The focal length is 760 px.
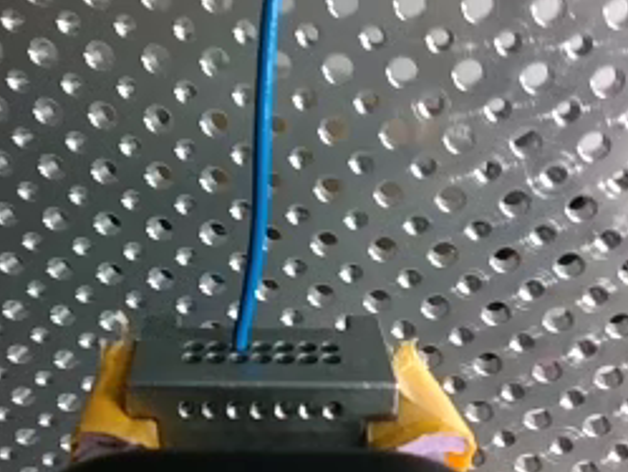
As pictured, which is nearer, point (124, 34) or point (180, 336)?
point (180, 336)

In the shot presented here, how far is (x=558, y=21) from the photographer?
9.19 inches

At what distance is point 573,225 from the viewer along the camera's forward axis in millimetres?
254

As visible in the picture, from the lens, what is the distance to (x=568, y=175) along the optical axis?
0.25 meters

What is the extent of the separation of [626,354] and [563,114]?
8.5 centimetres

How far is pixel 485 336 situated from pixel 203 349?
0.17 metres

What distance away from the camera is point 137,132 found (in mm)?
259

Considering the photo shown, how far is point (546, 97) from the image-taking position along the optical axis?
0.791 ft

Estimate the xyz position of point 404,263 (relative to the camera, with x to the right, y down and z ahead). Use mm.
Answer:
(31, 10, 265)

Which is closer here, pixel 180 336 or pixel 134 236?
pixel 180 336

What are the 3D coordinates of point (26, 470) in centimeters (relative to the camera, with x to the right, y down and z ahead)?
(-12.5, 10.2, 32.0)

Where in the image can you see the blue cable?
[263, 150]

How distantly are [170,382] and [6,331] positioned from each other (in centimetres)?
20.7

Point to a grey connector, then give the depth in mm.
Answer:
(263, 362), 122 mm

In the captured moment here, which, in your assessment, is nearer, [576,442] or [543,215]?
[543,215]

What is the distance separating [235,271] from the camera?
0.27 meters

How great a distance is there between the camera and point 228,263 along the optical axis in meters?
0.27

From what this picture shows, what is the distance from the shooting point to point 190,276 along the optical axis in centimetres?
27.6

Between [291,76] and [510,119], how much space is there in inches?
2.76
